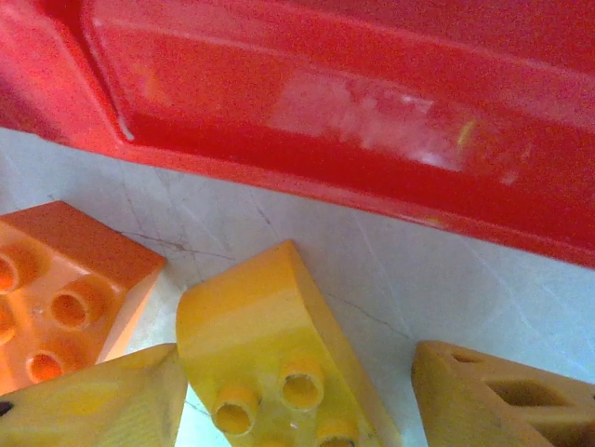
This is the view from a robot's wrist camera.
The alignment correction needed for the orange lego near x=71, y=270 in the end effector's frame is 5 cm to the left and 3 cm up.
